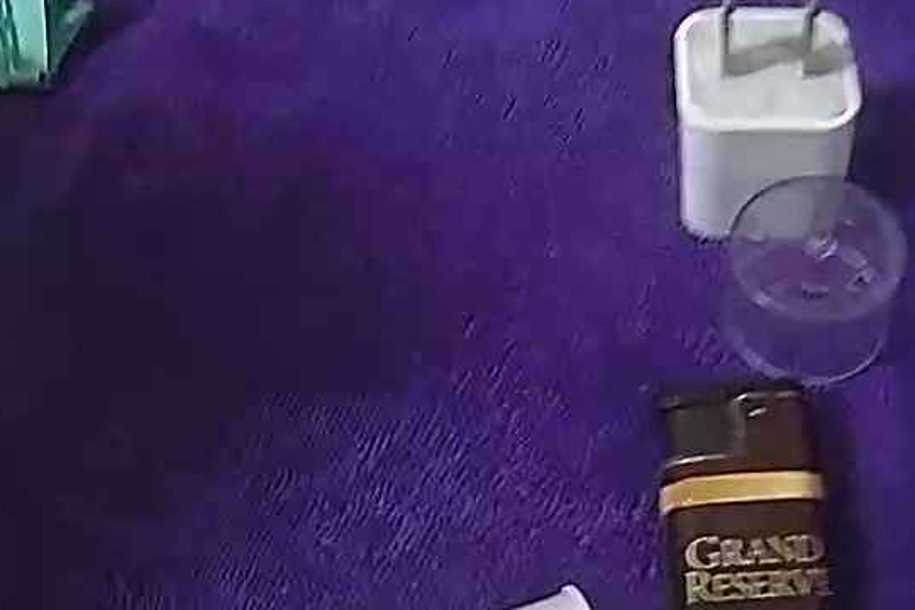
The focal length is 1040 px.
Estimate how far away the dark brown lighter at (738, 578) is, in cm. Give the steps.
Actual size ≈ 2.1 cm
Opposite edges: (674, 583), (829, 572)
Apparent size = √((829 − 674)² + (583 − 572)²) = 155 px
Distance from the camera = focal length × actual size ÷ apparent size = 1040 × 2.1 ÷ 155 = 14.1 cm
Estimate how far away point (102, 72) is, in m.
0.22
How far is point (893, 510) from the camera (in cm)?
14.5
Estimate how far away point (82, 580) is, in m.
0.17
